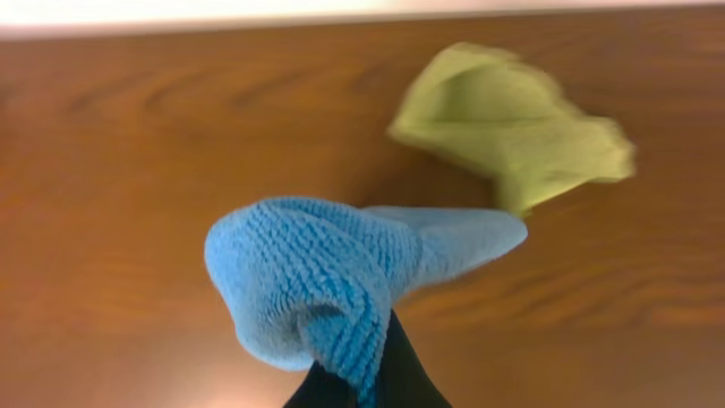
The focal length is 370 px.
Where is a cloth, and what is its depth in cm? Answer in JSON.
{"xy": [487, 113], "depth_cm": 36.9}
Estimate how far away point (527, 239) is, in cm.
37.1
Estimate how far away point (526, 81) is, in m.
0.36
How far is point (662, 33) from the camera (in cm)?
41.3
